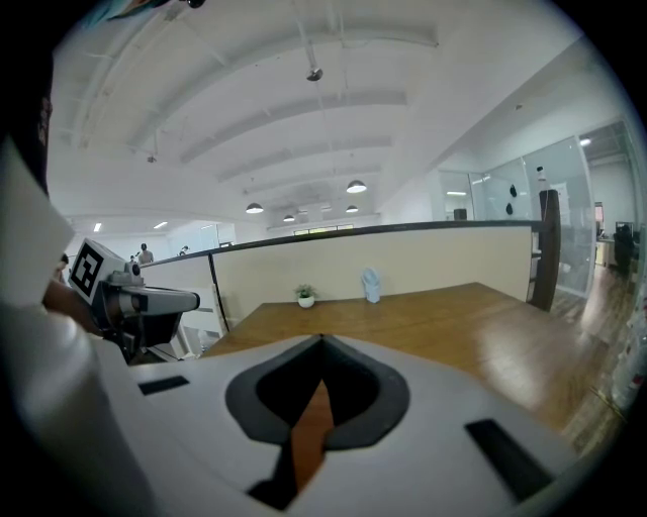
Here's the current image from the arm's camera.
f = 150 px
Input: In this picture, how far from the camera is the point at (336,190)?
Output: Roughly 210.5 in from the viewpoint.
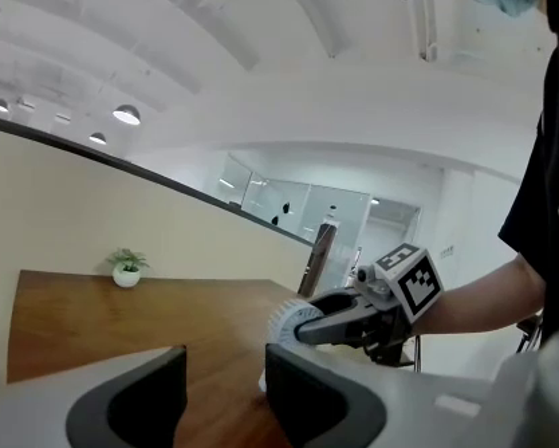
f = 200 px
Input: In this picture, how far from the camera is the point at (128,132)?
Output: Roughly 165.2 in from the viewpoint.
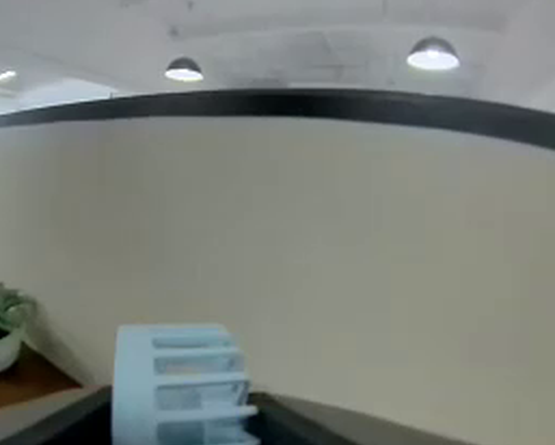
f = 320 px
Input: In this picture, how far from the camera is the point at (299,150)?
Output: Roughly 7.0 in from the viewpoint.
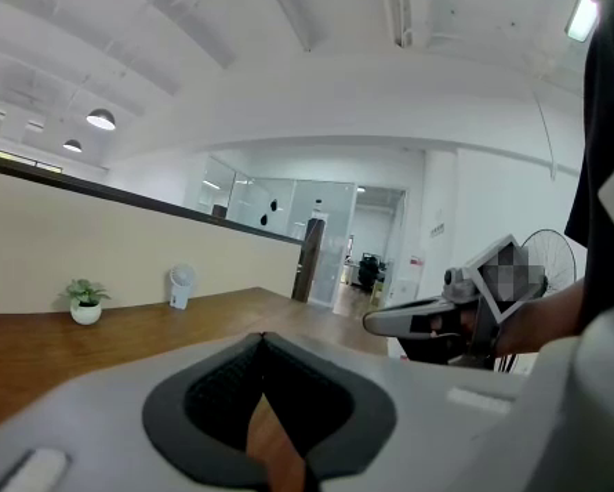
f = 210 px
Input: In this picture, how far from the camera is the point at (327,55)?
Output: Roughly 87.5 in from the viewpoint.
